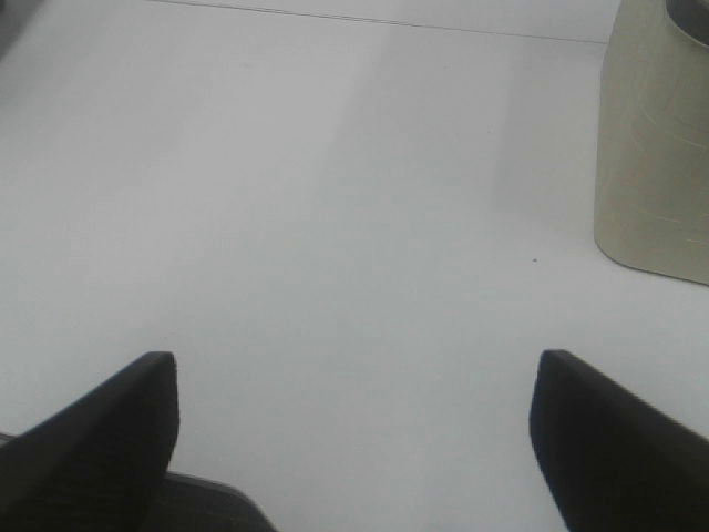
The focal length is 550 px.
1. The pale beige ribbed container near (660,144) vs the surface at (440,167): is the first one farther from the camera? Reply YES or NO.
NO.
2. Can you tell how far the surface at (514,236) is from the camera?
46.4 centimeters.
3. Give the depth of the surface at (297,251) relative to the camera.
45.4 centimeters.
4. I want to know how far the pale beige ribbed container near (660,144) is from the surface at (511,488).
23.6 centimeters.
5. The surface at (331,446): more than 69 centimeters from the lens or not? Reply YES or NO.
NO.
